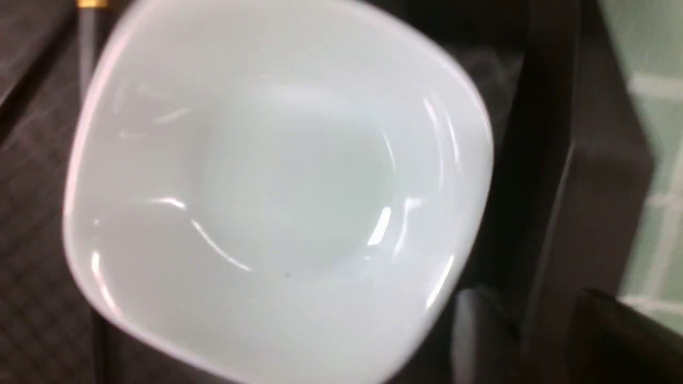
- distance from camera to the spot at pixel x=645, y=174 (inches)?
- Approximately 5.8 inches
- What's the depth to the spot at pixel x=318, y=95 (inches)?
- Approximately 6.7 inches
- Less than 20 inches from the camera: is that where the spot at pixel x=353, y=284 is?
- Yes
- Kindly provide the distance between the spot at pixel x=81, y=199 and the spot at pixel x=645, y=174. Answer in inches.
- Approximately 7.0 inches
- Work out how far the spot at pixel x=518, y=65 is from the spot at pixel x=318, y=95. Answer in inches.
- Approximately 2.8 inches
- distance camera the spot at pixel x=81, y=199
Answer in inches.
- Approximately 6.3 inches
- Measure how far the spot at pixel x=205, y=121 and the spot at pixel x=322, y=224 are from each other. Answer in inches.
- Approximately 2.2 inches
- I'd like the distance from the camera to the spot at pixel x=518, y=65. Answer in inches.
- Approximately 6.8 inches
